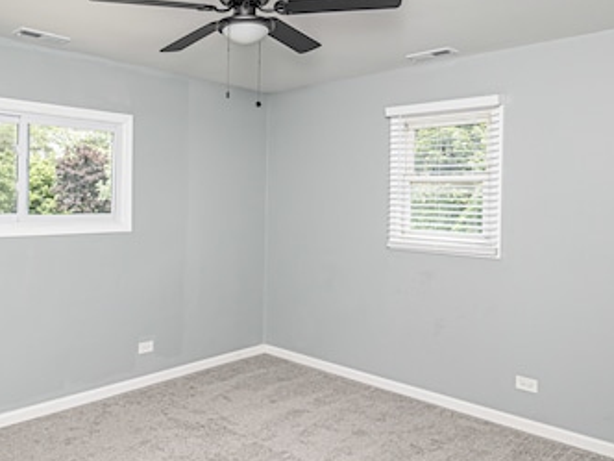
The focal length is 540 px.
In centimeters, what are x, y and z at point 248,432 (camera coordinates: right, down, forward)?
(-38, 127, 342)

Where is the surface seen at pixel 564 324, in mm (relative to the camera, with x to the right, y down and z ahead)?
(1545, 571, 3517)

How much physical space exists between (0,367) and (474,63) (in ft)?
12.2

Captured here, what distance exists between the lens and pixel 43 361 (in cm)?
352

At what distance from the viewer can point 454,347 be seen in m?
3.99

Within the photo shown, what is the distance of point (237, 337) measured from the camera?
491cm

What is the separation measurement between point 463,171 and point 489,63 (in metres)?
0.73

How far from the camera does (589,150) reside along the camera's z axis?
3.41 m

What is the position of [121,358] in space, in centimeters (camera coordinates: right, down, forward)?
(-141, 96, 398)

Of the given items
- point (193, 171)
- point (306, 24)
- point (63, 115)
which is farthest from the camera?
point (193, 171)

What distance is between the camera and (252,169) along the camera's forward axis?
4975mm

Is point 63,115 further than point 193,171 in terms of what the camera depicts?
No

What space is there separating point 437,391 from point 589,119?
206cm

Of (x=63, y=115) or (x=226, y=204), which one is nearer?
(x=63, y=115)

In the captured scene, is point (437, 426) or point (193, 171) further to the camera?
point (193, 171)

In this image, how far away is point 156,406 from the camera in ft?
12.3

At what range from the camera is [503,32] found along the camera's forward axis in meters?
3.32

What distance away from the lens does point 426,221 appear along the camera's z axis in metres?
4.18

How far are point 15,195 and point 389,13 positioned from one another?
259 cm

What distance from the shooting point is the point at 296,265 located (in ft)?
16.1

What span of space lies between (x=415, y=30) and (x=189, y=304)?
8.88 ft

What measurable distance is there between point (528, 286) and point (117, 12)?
9.72ft

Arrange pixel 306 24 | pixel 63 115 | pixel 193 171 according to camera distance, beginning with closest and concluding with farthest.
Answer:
1. pixel 306 24
2. pixel 63 115
3. pixel 193 171
